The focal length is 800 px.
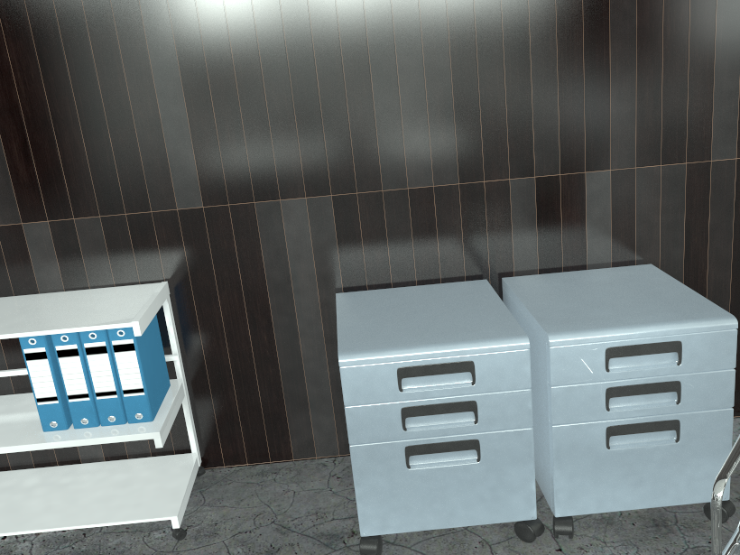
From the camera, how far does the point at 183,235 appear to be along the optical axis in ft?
7.90

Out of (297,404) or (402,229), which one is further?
(297,404)

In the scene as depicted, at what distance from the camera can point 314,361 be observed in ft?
8.40

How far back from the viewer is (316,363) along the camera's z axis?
8.41ft

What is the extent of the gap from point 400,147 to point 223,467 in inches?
47.9

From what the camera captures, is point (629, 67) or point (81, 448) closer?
point (629, 67)

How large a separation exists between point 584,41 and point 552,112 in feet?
0.70

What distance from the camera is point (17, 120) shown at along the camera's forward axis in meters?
2.28

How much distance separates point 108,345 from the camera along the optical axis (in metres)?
2.16

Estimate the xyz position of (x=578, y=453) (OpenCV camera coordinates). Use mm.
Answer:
(538, 453, 2061)

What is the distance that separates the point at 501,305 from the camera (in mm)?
2205

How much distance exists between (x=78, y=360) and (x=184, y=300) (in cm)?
41

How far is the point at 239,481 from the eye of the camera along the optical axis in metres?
2.59

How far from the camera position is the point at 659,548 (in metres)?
2.08

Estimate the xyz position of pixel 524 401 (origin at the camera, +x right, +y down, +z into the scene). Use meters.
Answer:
(0.39, 0.31, 2.00)

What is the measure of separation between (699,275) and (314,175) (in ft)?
4.11

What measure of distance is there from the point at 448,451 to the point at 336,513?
507 millimetres

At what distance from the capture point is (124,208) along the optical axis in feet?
7.79

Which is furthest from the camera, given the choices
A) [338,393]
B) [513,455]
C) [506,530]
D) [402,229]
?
[338,393]

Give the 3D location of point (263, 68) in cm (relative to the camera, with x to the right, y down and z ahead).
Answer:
(-30, -60, 228)

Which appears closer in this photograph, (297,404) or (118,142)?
(118,142)

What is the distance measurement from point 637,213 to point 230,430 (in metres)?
1.47

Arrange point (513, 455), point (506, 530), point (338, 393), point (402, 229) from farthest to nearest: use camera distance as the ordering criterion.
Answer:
point (338, 393)
point (402, 229)
point (506, 530)
point (513, 455)
